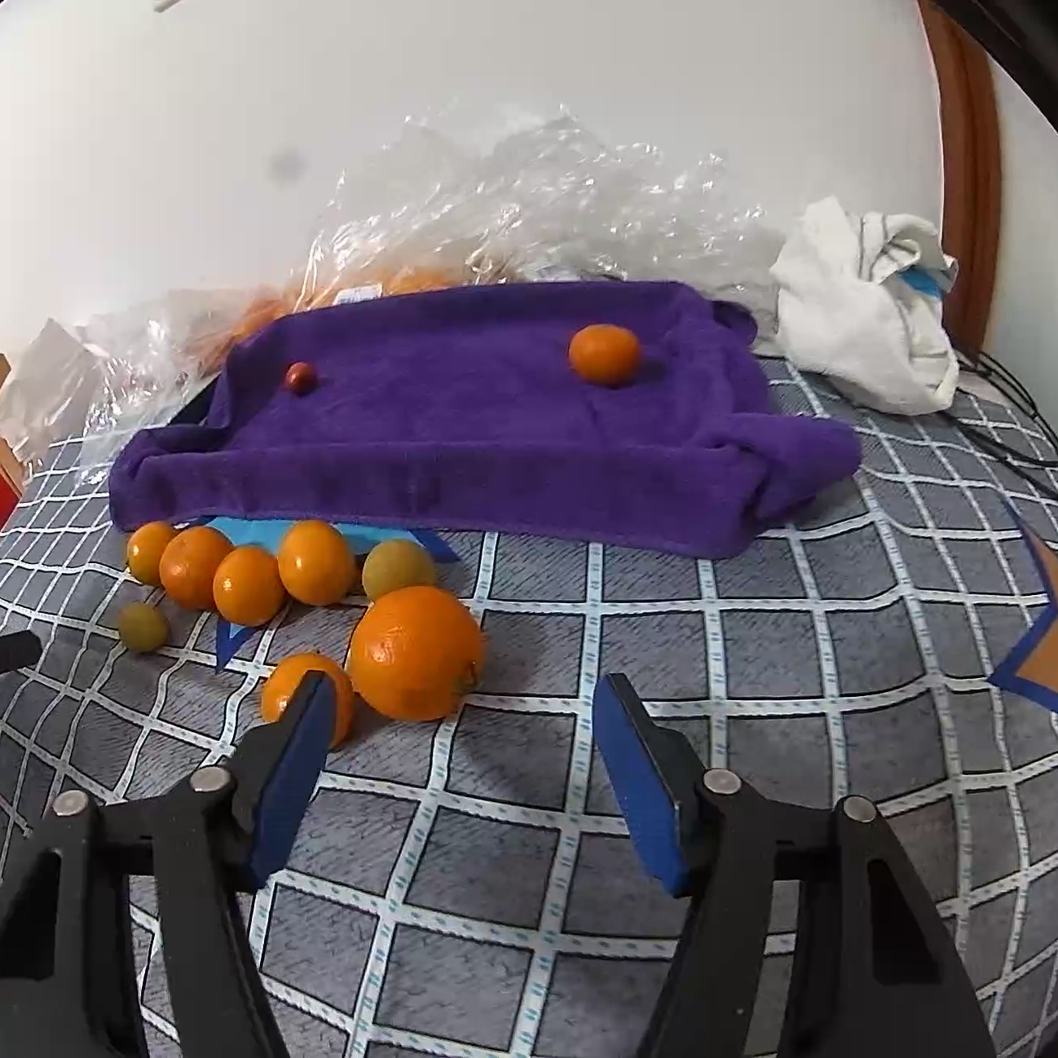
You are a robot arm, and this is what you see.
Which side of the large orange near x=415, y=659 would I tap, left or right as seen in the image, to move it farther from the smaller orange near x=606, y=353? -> Right
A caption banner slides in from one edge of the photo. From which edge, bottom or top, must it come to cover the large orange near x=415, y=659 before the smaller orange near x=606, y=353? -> Bottom
